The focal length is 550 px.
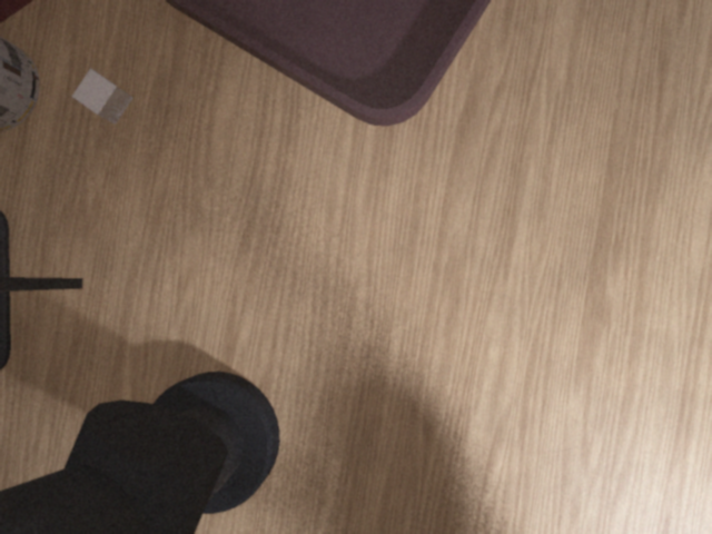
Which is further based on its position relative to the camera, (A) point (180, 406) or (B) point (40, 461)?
(B) point (40, 461)

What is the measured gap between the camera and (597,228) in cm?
49.7

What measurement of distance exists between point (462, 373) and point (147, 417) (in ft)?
0.890

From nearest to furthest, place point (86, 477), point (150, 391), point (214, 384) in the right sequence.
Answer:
point (86, 477)
point (214, 384)
point (150, 391)

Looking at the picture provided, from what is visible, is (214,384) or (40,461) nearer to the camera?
(214,384)

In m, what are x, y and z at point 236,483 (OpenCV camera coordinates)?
(-0.105, 0.190, 0.487)

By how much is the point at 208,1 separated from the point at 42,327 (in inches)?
14.10

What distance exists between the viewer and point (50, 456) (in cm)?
54.2

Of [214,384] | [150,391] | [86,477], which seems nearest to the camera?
[86,477]

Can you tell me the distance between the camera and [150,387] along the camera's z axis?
53.4 centimetres

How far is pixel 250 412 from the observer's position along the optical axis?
1.600 feet

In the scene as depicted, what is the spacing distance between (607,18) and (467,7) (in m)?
0.126

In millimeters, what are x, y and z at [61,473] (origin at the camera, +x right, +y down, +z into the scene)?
(-163, 114, 307)

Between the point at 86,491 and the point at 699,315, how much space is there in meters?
0.491

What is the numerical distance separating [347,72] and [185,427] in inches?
13.48

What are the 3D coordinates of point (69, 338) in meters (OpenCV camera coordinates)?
(-0.281, 0.070, 0.543)

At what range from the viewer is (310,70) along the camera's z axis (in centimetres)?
52.4

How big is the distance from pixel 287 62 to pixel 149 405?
0.315 m

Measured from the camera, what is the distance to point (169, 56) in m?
0.542

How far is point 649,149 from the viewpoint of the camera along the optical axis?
0.494 m

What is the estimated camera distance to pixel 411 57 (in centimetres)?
51.5

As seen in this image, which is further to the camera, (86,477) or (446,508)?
(446,508)

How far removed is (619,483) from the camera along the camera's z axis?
489 millimetres
